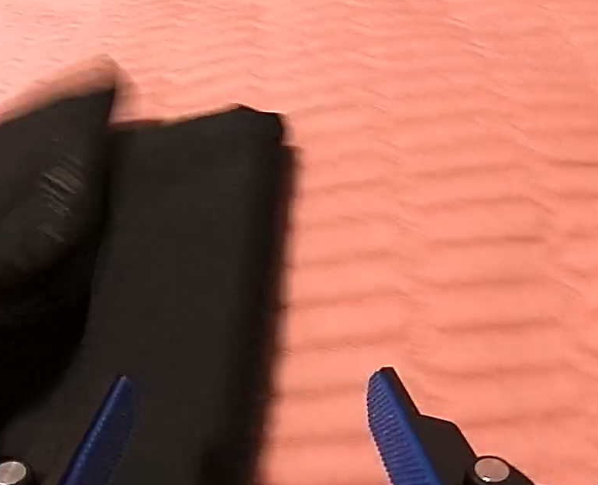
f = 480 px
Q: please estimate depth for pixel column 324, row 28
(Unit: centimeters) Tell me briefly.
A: Pixel column 324, row 28 sits about 30.2 cm away.
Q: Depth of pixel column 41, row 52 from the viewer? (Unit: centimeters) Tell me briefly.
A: It's about 40.5 cm away.
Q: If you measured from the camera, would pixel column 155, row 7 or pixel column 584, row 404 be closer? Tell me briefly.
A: Pixel column 584, row 404 is in front.
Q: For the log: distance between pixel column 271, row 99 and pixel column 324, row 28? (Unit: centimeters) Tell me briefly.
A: It's about 7.6 cm.
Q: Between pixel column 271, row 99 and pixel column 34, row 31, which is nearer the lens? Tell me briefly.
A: I'd say pixel column 271, row 99.
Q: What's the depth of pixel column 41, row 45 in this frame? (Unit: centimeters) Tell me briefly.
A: Somewhere near 41.6 cm.
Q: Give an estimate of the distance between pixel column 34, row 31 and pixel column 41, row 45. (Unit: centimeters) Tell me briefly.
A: About 5.4 cm.
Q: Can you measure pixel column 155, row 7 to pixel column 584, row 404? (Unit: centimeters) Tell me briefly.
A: 42.3 cm
